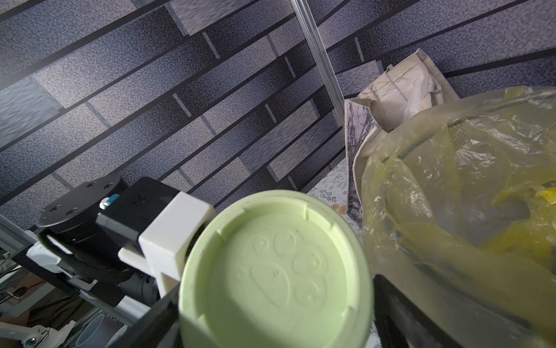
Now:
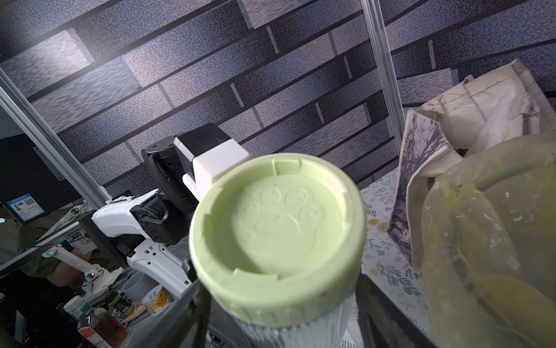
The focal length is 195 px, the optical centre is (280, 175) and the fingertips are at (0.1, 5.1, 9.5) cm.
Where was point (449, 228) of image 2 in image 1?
[378, 193]
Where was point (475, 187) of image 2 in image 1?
[396, 157]
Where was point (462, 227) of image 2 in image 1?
[388, 191]
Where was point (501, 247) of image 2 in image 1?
[418, 201]
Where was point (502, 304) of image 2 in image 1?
[416, 244]
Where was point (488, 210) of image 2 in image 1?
[406, 173]
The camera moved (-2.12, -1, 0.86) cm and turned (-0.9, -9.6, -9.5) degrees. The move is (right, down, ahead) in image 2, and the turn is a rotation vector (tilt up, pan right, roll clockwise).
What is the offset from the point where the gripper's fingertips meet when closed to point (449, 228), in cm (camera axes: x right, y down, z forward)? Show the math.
Match in image 1: (378, 193)
Lens distortion: small
With the camera's turn undone = (378, 193) rotated by (0.9, 9.6, 9.5) degrees = (418, 212)
Disparity in x = 418 - 449 = -31 px
Pixels from centre = 418 - 280 = 138 px
Depth = (focal length * move right - pixels from centre * move ahead) / disparity = (195 * (-2.12) - 138 * 0.86) / (-31) = (-413.4 - 118.68) / (-31) = -532.08 / (-31) = 17.2 cm
Right of the camera: about 15.0 cm
Down from the camera: about 4.4 cm
From the fingertips = (right, down, depth) - fingertips = (15.0, 4.4, 17.2) - (0.1, 5.1, 9.5) = (14.9, -0.7, 7.7) cm
Between the fingers? no
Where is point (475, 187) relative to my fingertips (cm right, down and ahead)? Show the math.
Match in image 1: (396, 157)
Lens distortion: small
With the camera's turn undone = (396, 157) rotated by (0.9, 9.6, 9.5) degrees = (448, 176)
Disparity in x = 448 - 475 = -27 px
Pixels from centre = 448 - 280 = 168 px
Depth = (focal length * move right - pixels from centre * move ahead) / disparity = (195 * (-2.12) - 168 * 0.86) / (-27) = (-413.4 - 144.48) / (-27) = -557.88 / (-27) = 20.7 cm
Right of the camera = (x - centre x) * depth / focal length = (475 - 280) * 20.7 / 195 = 20.7 cm
Down from the camera = (y - centre y) * depth / focal length = (187 - 175) * 20.7 / 195 = 1.3 cm
From the fingertips = (right, down, depth) - fingertips = (20.7, 1.3, 20.7) - (0.1, 5.1, 9.5) = (20.6, -3.8, 11.2) cm
Between the fingers? no
